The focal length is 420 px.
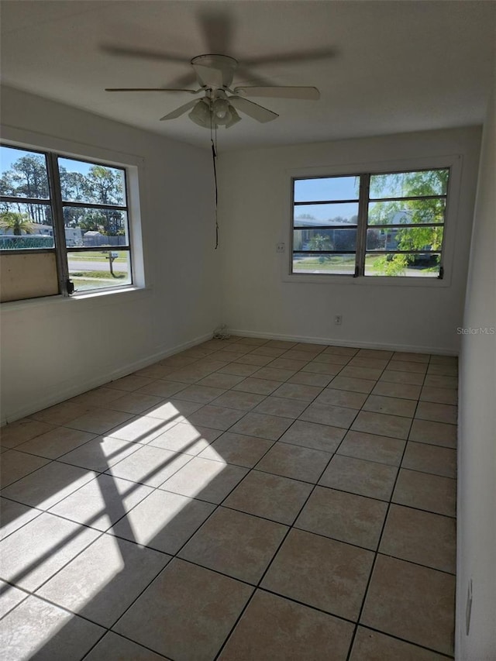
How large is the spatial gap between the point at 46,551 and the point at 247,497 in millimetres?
957

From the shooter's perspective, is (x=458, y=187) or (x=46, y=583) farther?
(x=458, y=187)

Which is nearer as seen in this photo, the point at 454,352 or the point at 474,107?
the point at 474,107

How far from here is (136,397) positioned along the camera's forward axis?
3.60m

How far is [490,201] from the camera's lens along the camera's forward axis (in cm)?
201

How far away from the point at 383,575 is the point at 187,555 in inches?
32.1

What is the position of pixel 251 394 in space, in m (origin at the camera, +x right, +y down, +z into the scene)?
(0.03, 0.55, 3.62)

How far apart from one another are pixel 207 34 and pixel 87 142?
1.76 meters

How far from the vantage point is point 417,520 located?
2.01m

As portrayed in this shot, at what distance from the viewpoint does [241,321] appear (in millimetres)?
5691

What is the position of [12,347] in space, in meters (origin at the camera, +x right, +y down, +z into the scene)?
(-1.73, 0.13, 3.07)

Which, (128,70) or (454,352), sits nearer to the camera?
(128,70)

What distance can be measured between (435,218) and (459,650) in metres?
4.10

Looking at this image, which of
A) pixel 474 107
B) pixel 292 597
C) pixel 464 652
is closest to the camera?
pixel 464 652

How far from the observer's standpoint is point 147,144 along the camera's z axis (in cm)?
417

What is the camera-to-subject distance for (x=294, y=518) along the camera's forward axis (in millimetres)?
2035

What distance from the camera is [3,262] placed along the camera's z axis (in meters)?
3.04

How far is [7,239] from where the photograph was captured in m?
3.07

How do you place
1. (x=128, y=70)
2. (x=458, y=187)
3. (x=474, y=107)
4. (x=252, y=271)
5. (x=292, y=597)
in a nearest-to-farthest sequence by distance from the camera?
(x=292, y=597) < (x=128, y=70) < (x=474, y=107) < (x=458, y=187) < (x=252, y=271)

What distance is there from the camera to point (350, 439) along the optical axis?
279 cm

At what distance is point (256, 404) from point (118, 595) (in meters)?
1.91

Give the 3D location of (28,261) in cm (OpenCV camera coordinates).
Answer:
(-169, -53, 322)

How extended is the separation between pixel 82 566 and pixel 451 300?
4.20 meters
